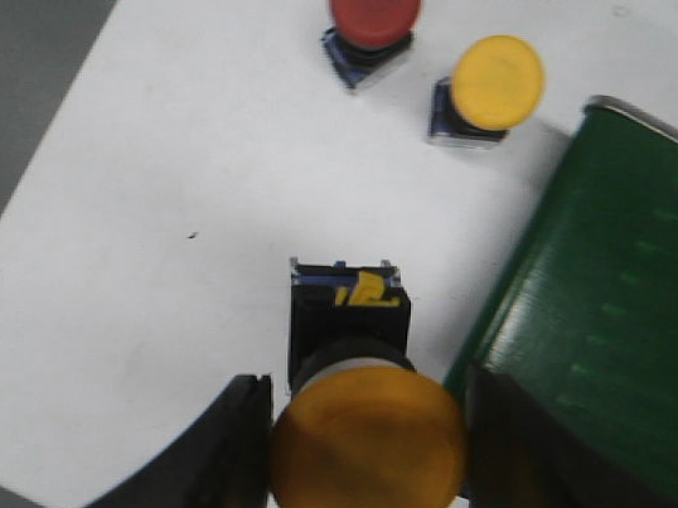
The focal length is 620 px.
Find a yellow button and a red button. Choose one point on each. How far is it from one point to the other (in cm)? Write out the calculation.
Yellow button: pixel (497, 81), depth ~ 25.5 cm
Red button: pixel (371, 24), depth ~ 25.3 cm
Gap across the image ~ 5.7 cm
Depth gap = 25.5 - 25.3 = 0.2 cm
Straight-line distance = sqrt(gap across the image**2 + depth gap**2) = sqrt(5.7**2 + 0.2**2) = 5.7 cm
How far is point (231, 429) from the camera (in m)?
0.10
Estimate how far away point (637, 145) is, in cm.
26.2
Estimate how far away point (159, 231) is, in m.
0.33
